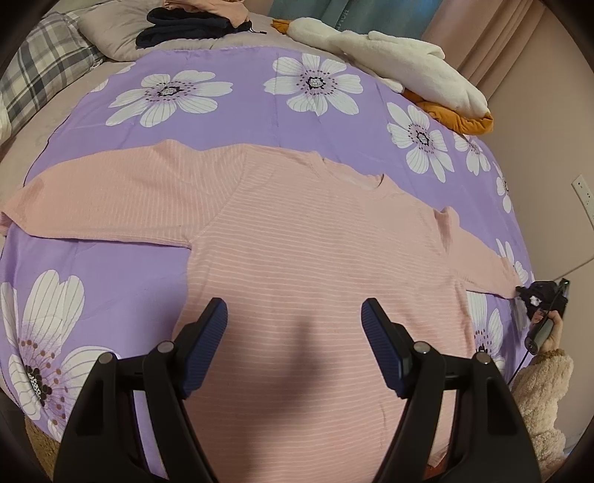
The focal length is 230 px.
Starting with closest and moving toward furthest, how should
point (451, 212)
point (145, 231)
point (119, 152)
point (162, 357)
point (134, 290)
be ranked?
point (162, 357), point (134, 290), point (145, 231), point (119, 152), point (451, 212)

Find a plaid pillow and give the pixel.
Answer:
(40, 74)

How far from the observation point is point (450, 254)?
30.9 centimetres

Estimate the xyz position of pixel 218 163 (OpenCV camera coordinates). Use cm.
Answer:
(-9.7, -9.8, 25.5)

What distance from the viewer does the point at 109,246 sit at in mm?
166

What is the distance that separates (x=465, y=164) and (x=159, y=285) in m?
0.787

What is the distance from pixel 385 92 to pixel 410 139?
0.509 ft

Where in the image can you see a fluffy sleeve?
[542,375]

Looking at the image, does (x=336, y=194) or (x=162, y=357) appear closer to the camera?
(x=162, y=357)

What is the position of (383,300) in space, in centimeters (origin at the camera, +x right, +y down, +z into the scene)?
(9.3, 6.2, 23.1)

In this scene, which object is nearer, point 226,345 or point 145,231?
point 226,345

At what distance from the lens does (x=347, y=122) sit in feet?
1.333

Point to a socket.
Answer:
[581,189]

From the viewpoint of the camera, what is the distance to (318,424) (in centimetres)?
14.5

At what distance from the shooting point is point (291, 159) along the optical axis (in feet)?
0.976

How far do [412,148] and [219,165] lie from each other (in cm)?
41.7

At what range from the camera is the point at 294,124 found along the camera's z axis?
0.357m

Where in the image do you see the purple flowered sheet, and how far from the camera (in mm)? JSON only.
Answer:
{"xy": [259, 111], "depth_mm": 350}

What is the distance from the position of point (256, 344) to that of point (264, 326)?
0.018 m

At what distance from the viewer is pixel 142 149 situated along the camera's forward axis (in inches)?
8.73

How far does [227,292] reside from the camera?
185 mm
